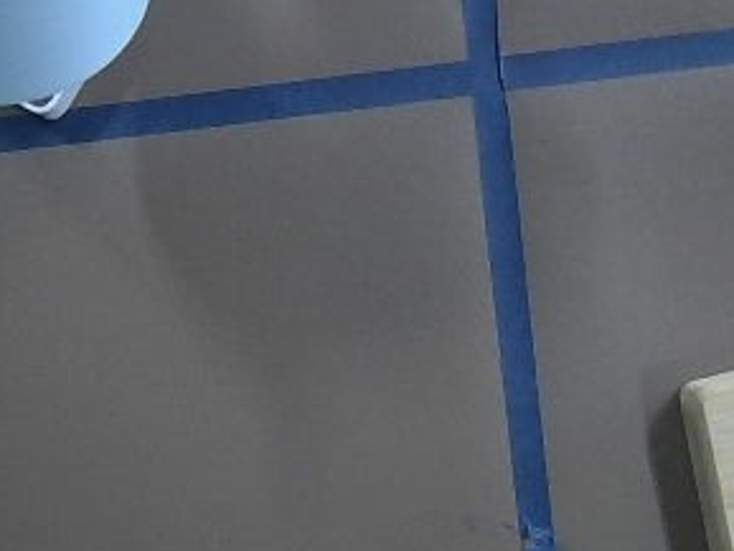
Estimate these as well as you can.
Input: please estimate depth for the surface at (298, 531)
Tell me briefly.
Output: About 33.6 cm.
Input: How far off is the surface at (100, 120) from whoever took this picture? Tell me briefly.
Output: Estimated at 33.8 cm.
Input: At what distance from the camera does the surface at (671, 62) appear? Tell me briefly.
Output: 34.8 cm or so.
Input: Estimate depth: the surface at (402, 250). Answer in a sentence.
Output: The surface at (402, 250) sits about 34.1 cm away.
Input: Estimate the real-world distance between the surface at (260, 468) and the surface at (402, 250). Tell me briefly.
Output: 7.5 cm
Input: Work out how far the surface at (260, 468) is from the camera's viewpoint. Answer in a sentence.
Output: It's about 33.6 cm away.
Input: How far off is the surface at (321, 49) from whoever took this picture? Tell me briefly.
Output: Approximately 34.2 cm.
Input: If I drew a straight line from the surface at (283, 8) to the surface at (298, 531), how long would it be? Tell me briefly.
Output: Looks like 14.9 cm.
